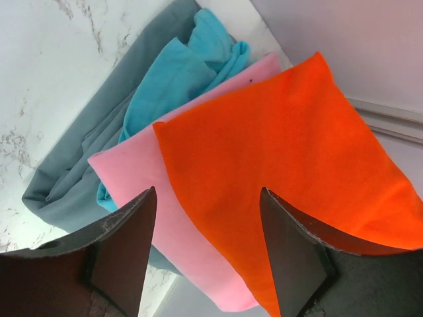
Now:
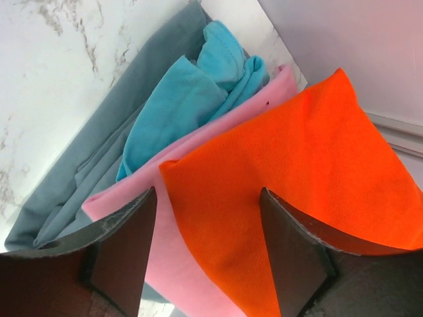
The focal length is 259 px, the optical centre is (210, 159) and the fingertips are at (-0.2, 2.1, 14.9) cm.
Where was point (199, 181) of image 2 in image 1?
[187, 142]
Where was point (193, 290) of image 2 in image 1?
[184, 243]
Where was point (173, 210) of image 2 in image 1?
[166, 167]
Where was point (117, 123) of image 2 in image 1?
[119, 98]
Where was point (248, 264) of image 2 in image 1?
[230, 213]
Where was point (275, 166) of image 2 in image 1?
[254, 131]
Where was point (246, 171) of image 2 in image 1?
[229, 135]
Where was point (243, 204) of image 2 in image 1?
[225, 161]
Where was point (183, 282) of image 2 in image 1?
[175, 235]
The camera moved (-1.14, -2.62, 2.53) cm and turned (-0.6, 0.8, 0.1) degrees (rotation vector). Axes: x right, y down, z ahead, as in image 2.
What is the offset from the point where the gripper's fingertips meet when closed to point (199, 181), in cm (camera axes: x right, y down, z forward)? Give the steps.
In image 1: (187, 142)
Lens distortion: small
Corrected for the turn = (187, 142) rotated by (0.6, -0.8, -0.1) degrees = (183, 139)
Shift in y = 139 - 181 = -42 px
Pixels from centre = 139 - 159 = -20 px
Depth = (focal length * move down - pixels from centre * move ahead) / shift = (259 * (-2.62) - (-20) * 2.53) / (-42) = (-678.58 - (-50.6)) / (-42) = -627.98 / (-42) = 15.0 cm
Right of the camera = (x - centre x) * depth / focal length = (199 - 210) * 15.0 / 259 = -0.6 cm
Down from the camera = (y - centre y) * depth / focal length = (181 - 159) * 15.0 / 259 = 1.3 cm
Offset = (right, down, depth) - fingertips = (-0.6, 1.3, 15.0) - (-0.2, 2.1, 14.9) = (-0.4, -0.8, 0.1) cm
Between the fingers? maybe
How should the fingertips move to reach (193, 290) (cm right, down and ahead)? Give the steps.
In image 1: (184, 243)
Lens distortion: small
Corrected for the turn = (184, 243) rotated by (0.6, -0.8, -0.1) degrees = (181, 240)
Shift in y = 240 - 290 = -50 px
Pixels from centre = 240 - 159 = 81 px
Depth = (focal length * move down - pixels from centre * move ahead) / shift = (259 * (-2.62) - 81 * 2.53) / (-50) = (-678.58 - 204.93) / (-50) = -883.51 / (-50) = 17.7 cm
Right of the camera ≈ -1.1 cm
Down from the camera ≈ 9.1 cm
Offset = (right, down, depth) - fingertips = (-1.1, 9.1, 17.7) - (-0.2, 2.1, 14.9) = (-0.9, 7.0, 2.8) cm
Between the fingers? no
